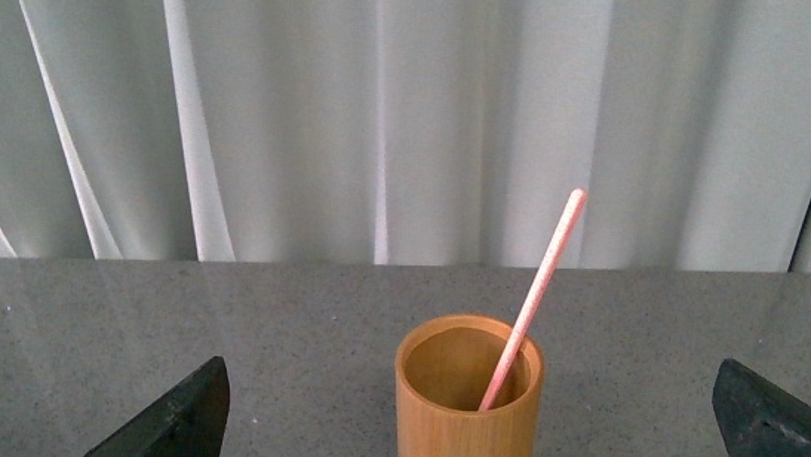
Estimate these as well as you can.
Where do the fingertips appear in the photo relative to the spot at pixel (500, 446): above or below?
The fingertips appear above the spot at pixel (500, 446) in the photo.

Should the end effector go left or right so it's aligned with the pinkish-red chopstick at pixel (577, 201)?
right

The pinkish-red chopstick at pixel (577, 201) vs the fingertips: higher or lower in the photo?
In the photo, the pinkish-red chopstick at pixel (577, 201) appears higher than the fingertips.

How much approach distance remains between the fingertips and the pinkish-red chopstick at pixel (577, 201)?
Still 20.2cm.

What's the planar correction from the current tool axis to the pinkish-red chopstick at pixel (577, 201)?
Move 7.8cm to the right and 6.6cm down.

